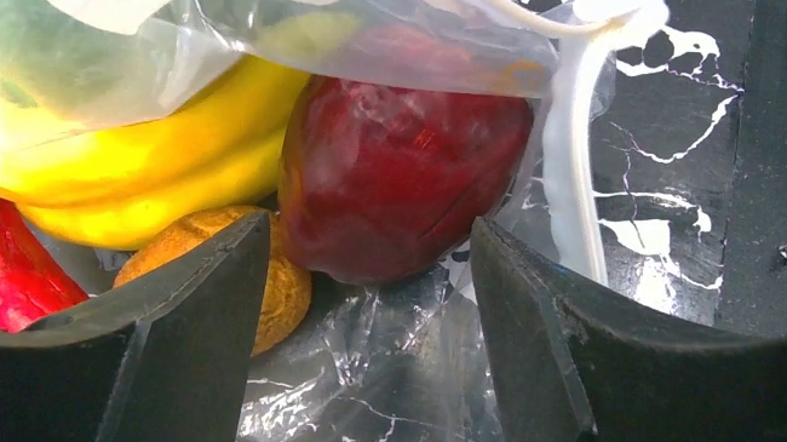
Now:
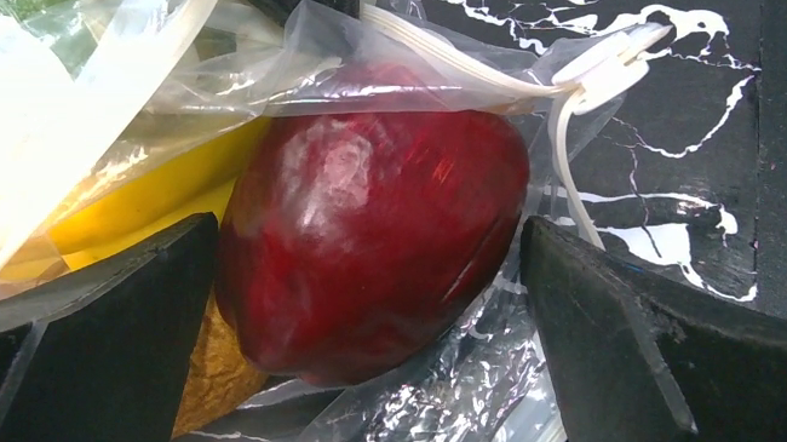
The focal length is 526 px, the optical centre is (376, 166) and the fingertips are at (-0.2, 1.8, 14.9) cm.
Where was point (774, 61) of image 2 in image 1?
[756, 82]
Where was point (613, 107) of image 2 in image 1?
[613, 114]
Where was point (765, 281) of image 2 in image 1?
[730, 273]
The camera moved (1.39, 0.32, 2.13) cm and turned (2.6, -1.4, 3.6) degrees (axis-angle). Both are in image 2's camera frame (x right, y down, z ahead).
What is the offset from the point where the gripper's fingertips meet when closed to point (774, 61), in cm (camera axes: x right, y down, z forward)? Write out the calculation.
Match in image 1: (756, 82)
Lens distortion: small
Without the rotation = (756, 82) rotated by (-2.6, 1.4, -3.6) degrees = (768, 81)
Parallax in y = 81 - 61 = 20 px
Pixels from centre = 81 - 166 = -85 px
Depth = (focal length × move down - pixels from centre × move ahead) / parallax = (526 × 0.32 - (-85) × 2.13) / 20 = (168.32 - (-181.05)) / 20 = 349.37 / 20 = 17.5 cm
Right of the camera ≈ 13.5 cm
Down from the camera ≈ -3.5 cm
Offset = (right, down, depth) - fingertips = (13.5, -3.5, 17.5) - (-0.2, 1.8, 14.9) = (13.7, -5.3, 2.6) cm
Is that point where the fingertips would close? no
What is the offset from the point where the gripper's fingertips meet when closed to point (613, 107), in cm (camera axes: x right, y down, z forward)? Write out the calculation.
Match in image 1: (613, 114)
Lens distortion: small
Without the rotation = (613, 114) rotated by (-2.6, 1.4, -3.6) degrees = (625, 122)
Parallax in y = 122 - 107 = 15 px
Pixels from centre = 122 - 166 = -44 px
Depth = (focal length × move down - pixels from centre × move ahead) / parallax = (526 × 0.32 - (-44) × 2.13) / 15 = (168.32 - (-93.72)) / 15 = 262.04 / 15 = 17.5 cm
Right of the camera = (x - centre x) × depth / focal length = (613 - 376) × 17.5 / 526 = 7.9 cm
Down from the camera = (y - centre y) × depth / focal length = (107 - 166) × 17.5 / 526 = -2.0 cm
Offset = (right, down, depth) - fingertips = (7.9, -2.0, 17.5) - (-0.2, 1.8, 14.9) = (8.1, -3.8, 2.6) cm
Is that point where the fingertips would close? no
